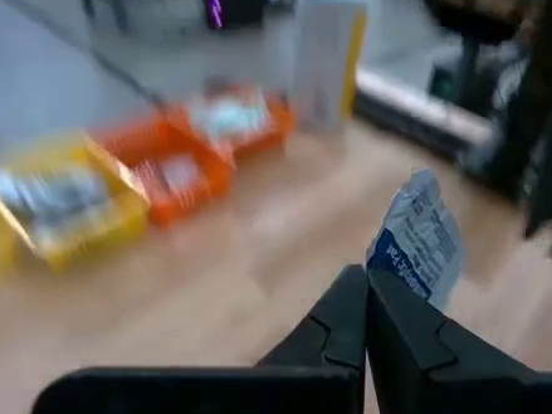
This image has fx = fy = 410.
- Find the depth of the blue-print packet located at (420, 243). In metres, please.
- 0.12 metres
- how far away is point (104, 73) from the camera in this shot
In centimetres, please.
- 264 centimetres
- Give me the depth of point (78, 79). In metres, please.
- 2.55 metres
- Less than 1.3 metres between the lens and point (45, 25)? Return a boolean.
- false
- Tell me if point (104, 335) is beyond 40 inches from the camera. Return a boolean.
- false
